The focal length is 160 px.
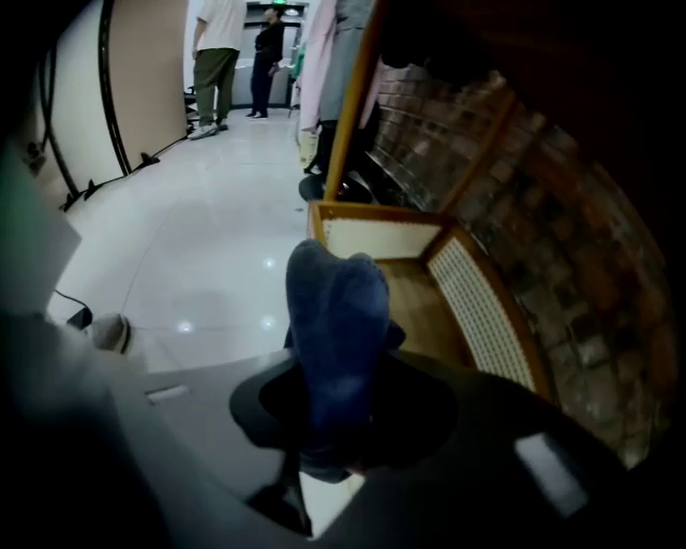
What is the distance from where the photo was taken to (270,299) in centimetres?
31.0

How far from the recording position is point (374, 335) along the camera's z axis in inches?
3.33

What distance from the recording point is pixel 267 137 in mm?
977

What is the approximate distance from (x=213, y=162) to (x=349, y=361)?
1.074m

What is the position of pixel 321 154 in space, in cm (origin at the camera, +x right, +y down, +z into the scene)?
(-10.5, -51.7, 62.2)

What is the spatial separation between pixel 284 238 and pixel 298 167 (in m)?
0.515

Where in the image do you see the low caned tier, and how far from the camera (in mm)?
(483,312), 239 mm

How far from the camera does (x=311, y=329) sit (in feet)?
0.279

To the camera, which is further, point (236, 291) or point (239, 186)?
point (239, 186)

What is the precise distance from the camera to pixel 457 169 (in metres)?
0.309

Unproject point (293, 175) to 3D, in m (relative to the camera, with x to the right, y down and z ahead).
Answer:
(-0.230, -0.430, 0.641)

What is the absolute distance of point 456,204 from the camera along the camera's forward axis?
0.879 ft

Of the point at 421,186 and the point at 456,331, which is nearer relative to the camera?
the point at 456,331

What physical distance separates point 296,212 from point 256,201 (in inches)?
6.02

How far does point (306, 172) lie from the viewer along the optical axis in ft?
2.196

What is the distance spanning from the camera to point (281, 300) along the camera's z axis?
31.4 cm

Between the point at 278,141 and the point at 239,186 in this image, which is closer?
the point at 239,186

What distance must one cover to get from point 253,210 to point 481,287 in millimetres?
619
